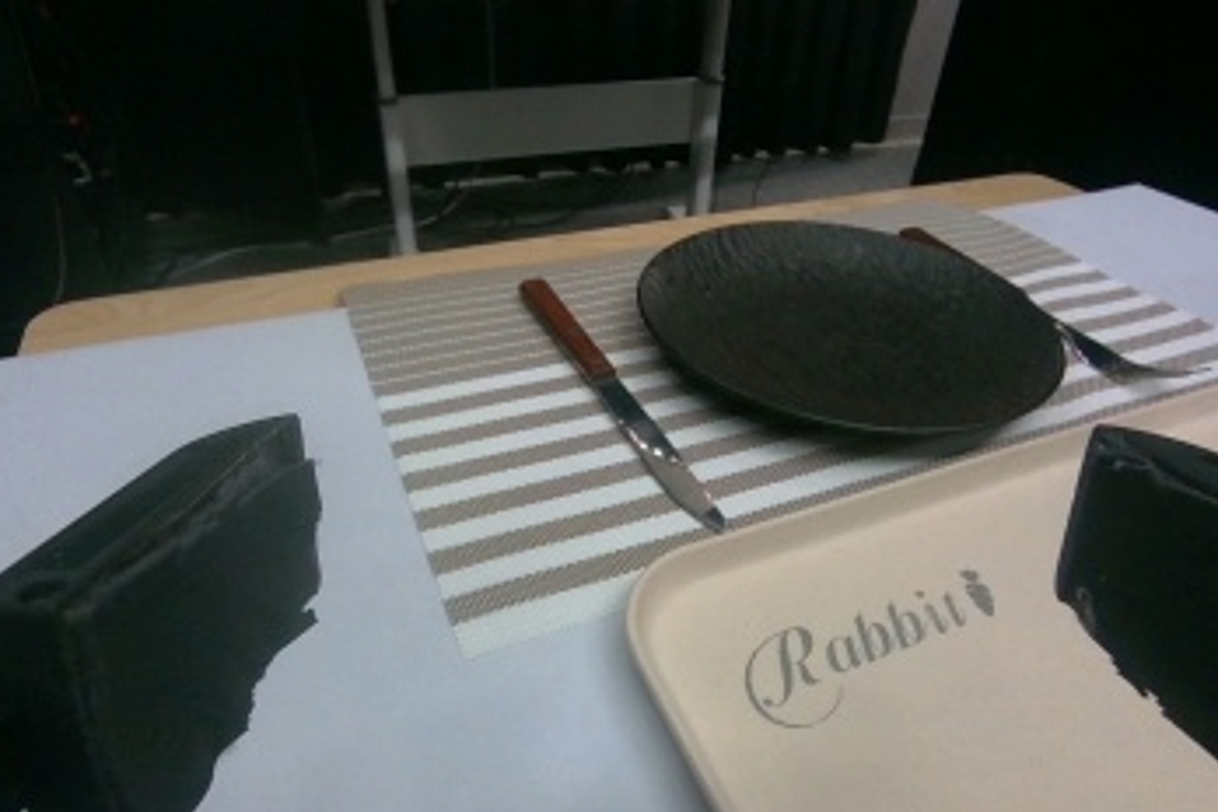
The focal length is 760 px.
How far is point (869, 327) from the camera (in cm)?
39.8
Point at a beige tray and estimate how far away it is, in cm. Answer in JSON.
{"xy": [978, 736], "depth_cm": 22.0}
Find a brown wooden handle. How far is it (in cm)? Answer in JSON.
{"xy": [558, 320], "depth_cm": 38.9}
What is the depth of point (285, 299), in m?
0.448
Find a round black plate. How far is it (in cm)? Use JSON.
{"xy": [848, 327], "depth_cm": 39.7}
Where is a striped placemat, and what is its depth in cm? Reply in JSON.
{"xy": [547, 516], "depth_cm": 28.9}
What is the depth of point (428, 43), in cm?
185.2
